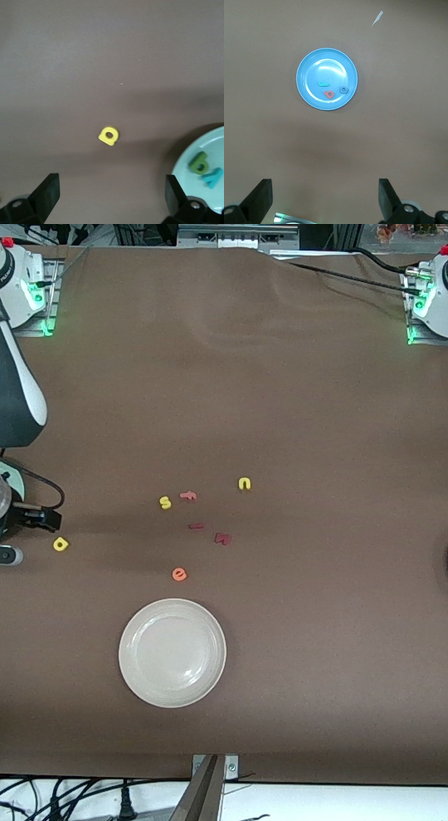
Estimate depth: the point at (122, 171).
28 centimeters.
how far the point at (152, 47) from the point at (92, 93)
10 centimeters.
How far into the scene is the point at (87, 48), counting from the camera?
24 centimeters.
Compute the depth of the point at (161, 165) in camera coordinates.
27 centimeters.
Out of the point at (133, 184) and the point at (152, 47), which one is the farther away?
The point at (133, 184).
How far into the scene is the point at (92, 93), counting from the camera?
26 centimeters.
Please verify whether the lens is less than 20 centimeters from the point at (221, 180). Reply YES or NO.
NO.
